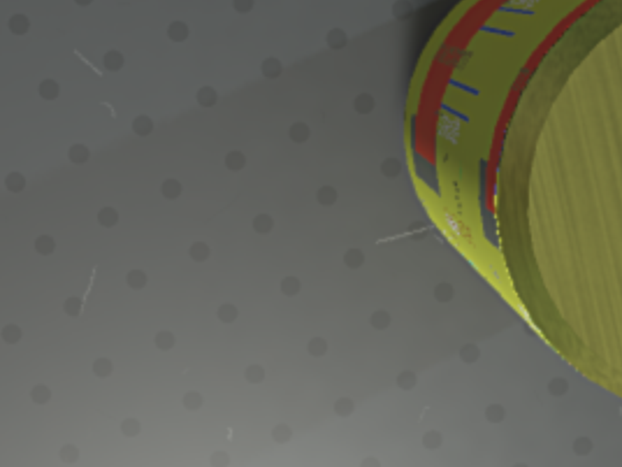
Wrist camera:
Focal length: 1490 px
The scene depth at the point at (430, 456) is 35.6 centimeters.
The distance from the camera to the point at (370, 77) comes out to 33.9 centimeters.
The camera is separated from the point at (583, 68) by 23.1 centimeters.
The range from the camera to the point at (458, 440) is 35.6 centimeters.
